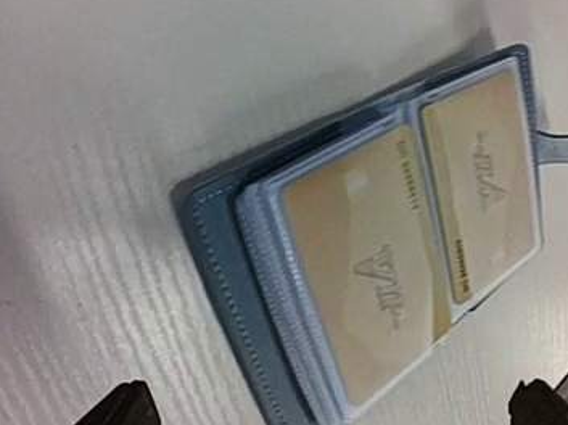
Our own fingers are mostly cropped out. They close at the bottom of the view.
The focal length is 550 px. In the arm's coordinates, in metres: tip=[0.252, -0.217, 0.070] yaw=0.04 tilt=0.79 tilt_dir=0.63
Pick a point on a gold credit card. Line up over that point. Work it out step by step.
Gold credit card: pixel (359, 219)
Where the gripper would land: (173, 312)
Error right in the image ≈ 0.058 m
Error up in the image ≈ 0.023 m
Image right, in the arm's axes = (cos(yaw), sin(yaw)) = (cos(0.04), sin(0.04)) = (0.999, 0.040)
Image up, in the arm's axes = (-sin(yaw), cos(yaw)) = (-0.040, 0.999)
Move = error right × image right + error up × image up = 0.058 × (0.999, 0.040) + 0.023 × (-0.040, 0.999) = (0.057, 0.025) m
Goal = tip + move = (0.252, -0.217) + (0.057, 0.025) = (0.309, -0.192) m
Length of the move = √(0.057² + 0.025²) = 0.062 m
Lined up before moving (within 0.02 m)? 0.062 ≥ 0.02, so no
